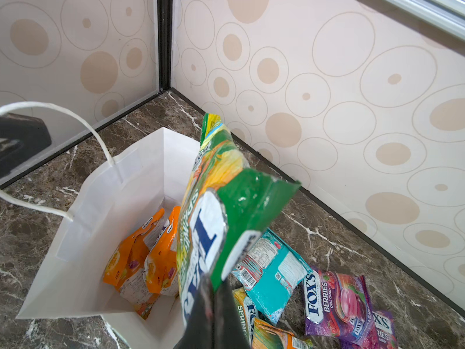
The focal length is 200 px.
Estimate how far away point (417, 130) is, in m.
0.385
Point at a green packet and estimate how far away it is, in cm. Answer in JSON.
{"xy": [232, 221], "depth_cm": 7.8}
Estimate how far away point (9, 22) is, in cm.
33.0
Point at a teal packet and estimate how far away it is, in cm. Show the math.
Position in the image: (271, 270)
Endpoints: (251, 299), (294, 250)
Size in the image = √((294 − 251)² + (299 − 250)²) = 65 px
True size ≈ 14.3 cm
Distance from the camera = focal length × true size / size in the image = 200 × 14.3 / 65 = 44.0 cm
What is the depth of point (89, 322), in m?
0.343
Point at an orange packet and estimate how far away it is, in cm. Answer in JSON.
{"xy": [163, 285], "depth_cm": 30.6}
